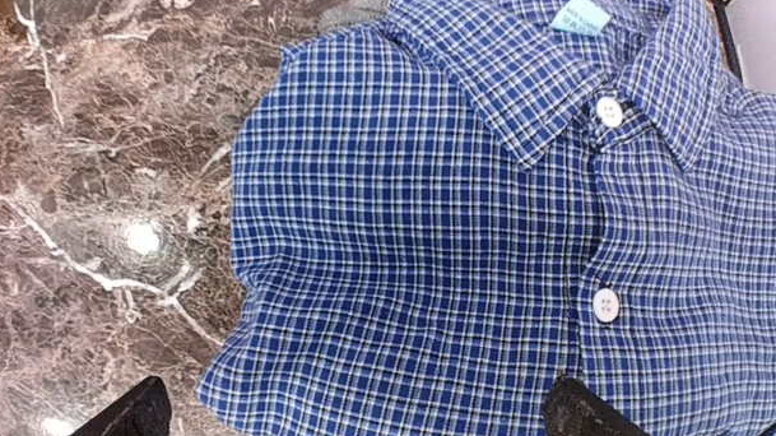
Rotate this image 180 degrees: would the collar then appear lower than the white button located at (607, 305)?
yes

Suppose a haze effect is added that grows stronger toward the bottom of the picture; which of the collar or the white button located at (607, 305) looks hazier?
the white button

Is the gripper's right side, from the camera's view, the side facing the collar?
yes

